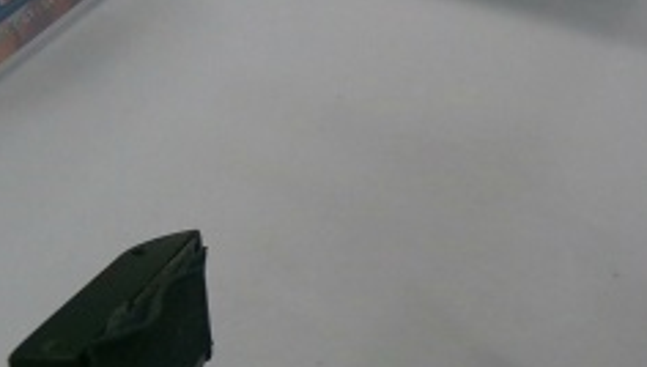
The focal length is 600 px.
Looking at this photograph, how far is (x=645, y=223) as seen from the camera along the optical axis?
144mm

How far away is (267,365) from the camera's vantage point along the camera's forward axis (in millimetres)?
135

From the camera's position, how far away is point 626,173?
154 millimetres

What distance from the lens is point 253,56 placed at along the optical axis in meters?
0.20

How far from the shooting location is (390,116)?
176 mm

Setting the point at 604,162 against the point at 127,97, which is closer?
the point at 604,162

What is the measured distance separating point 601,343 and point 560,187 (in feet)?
0.15

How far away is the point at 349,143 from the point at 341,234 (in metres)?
0.03

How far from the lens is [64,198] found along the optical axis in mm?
172

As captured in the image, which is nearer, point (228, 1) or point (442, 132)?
point (442, 132)

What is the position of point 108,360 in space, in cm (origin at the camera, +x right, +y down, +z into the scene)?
(-2.4, 2.0, 6.8)

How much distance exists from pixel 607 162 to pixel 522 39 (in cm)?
5.4

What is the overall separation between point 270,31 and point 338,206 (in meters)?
0.08

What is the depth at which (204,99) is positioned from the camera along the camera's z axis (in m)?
0.19

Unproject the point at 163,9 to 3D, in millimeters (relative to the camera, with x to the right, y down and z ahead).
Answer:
(-54, -60, 217)

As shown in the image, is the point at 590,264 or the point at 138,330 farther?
the point at 590,264

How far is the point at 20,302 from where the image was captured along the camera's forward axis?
0.15 metres

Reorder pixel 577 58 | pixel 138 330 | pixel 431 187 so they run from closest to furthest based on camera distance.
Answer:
pixel 138 330 → pixel 431 187 → pixel 577 58

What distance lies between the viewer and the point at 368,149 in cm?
16.9

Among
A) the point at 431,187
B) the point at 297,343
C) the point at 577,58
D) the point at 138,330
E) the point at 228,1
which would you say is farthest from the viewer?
the point at 228,1

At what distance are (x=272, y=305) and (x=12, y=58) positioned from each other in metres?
0.13

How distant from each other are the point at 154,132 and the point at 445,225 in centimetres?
9.0

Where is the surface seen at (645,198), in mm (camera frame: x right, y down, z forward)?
(85, 4, 148)
